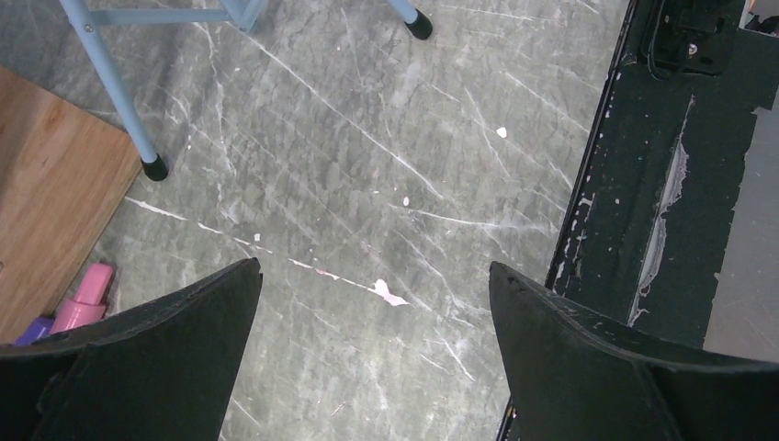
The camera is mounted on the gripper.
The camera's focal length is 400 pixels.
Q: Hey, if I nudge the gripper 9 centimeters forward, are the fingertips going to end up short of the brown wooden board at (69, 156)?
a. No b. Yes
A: b. Yes
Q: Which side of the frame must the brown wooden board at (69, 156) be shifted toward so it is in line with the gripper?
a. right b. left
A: a. right
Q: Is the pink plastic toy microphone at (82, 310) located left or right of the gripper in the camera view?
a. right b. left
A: b. left
